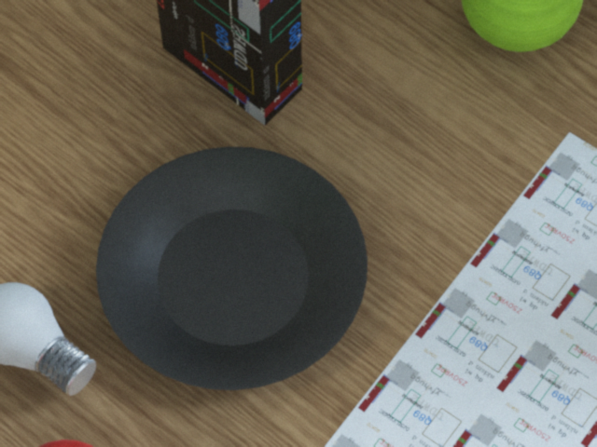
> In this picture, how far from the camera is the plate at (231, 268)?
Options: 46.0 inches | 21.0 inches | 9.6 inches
46.0 inches
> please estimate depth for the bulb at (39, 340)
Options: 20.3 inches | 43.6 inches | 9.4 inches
43.6 inches
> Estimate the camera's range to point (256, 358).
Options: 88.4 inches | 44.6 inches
44.6 inches
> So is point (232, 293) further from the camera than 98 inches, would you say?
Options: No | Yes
No
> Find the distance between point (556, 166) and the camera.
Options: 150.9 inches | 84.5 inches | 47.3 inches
47.3 inches
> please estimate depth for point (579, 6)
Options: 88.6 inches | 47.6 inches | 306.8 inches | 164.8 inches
47.6 inches
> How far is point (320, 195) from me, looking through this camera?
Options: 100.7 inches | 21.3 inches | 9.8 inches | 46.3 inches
46.3 inches
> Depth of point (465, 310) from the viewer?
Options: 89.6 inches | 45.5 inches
45.5 inches
